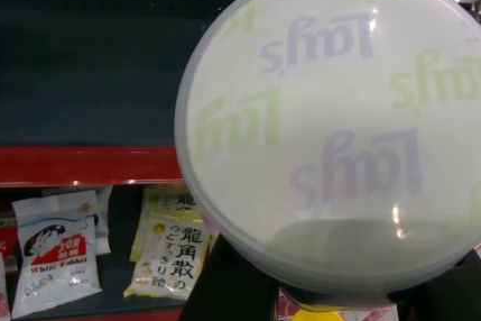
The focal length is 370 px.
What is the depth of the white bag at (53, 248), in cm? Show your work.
True size: about 20.4 cm
Edge pixels: (51, 197), (56, 306)
Size in the image = sqrt((56 - 51)^2 + (306 - 197)^2) = 109 px
Depth = focal length * true size / size in the image = 370 * 20.4 / 109 = 69.2 cm
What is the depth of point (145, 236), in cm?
72.8
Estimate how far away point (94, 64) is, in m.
0.460
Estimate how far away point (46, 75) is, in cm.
43.5
